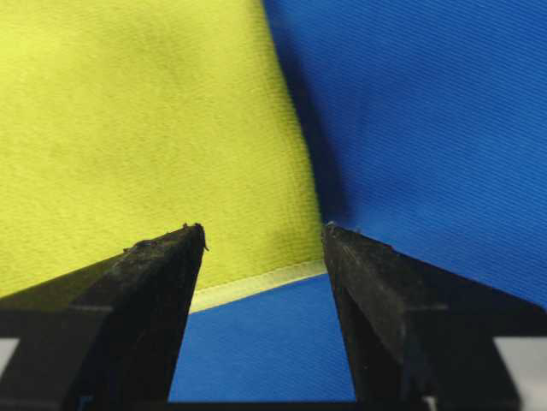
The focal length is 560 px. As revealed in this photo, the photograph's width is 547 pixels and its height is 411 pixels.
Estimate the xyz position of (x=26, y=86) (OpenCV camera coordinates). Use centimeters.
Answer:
(-9.4, -4.9, 21.3)

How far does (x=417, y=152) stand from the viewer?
20.6 cm

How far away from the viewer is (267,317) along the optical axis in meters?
0.21

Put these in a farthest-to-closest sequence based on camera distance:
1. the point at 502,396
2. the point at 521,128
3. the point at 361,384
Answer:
1. the point at 521,128
2. the point at 361,384
3. the point at 502,396

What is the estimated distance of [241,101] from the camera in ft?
0.68

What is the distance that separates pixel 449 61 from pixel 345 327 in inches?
4.58

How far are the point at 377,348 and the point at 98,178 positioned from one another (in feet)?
0.44

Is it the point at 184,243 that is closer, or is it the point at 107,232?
the point at 184,243

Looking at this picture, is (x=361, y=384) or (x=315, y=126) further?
(x=315, y=126)

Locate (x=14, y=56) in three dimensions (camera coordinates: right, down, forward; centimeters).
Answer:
(-9.9, -6.1, 21.4)

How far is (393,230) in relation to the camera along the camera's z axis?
209 mm

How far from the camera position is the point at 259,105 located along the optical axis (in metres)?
0.21

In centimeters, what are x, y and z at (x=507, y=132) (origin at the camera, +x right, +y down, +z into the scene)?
(8.6, -2.9, 20.2)

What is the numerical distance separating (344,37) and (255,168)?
5.9 centimetres

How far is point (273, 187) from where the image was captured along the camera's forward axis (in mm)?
205

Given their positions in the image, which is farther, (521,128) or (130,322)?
(521,128)

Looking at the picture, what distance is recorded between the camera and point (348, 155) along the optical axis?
0.21 meters

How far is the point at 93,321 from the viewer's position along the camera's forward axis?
0.275ft

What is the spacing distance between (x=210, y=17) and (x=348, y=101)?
6.0 cm

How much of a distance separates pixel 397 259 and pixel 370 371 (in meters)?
0.02

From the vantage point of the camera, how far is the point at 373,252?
122 mm

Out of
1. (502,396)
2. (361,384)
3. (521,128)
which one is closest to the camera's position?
(502,396)
